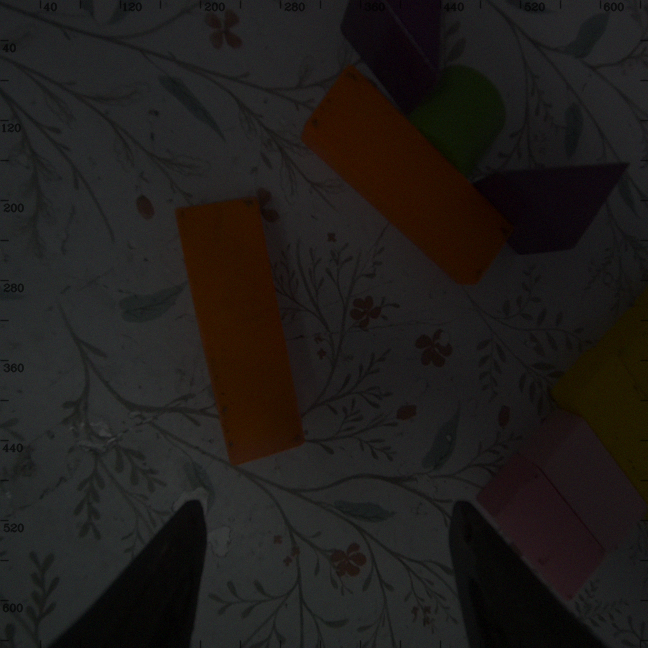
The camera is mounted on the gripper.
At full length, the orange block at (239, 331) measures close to 8.8 cm.
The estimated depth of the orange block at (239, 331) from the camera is 13.2 cm.
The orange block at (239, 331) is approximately 2.9 cm in width.
